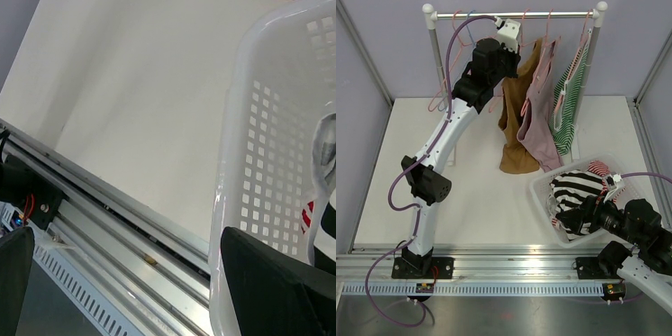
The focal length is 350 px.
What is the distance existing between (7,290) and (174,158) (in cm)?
33.5

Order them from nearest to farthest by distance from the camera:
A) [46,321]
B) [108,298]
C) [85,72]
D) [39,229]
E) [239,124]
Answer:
[239,124], [108,298], [46,321], [39,229], [85,72]

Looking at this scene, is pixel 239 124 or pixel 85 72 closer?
pixel 239 124

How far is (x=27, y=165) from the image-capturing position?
0.615 metres

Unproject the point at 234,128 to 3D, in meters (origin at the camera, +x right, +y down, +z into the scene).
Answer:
(0.050, -0.030, 0.277)

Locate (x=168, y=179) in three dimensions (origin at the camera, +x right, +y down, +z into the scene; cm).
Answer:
(0.0, 1.4, 43.2)

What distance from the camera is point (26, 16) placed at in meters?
0.796

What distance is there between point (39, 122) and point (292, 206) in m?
0.489

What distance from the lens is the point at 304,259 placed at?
30.3 cm

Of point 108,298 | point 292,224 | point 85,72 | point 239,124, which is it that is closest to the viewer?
point 239,124

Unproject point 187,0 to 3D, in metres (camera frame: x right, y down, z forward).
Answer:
(0.026, -0.227, 0.495)

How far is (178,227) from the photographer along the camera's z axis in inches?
16.04

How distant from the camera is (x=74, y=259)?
48.7cm

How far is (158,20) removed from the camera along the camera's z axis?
20.35 inches

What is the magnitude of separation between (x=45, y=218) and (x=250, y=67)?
0.390 meters

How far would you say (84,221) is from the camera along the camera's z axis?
496mm

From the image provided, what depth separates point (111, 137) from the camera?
0.510 meters

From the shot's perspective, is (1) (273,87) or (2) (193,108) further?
(2) (193,108)

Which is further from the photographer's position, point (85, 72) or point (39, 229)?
point (85, 72)

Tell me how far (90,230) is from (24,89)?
37.7 centimetres

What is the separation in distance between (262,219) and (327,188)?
0.065m

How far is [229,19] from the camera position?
1.457 ft

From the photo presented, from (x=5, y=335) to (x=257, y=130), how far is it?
0.766ft
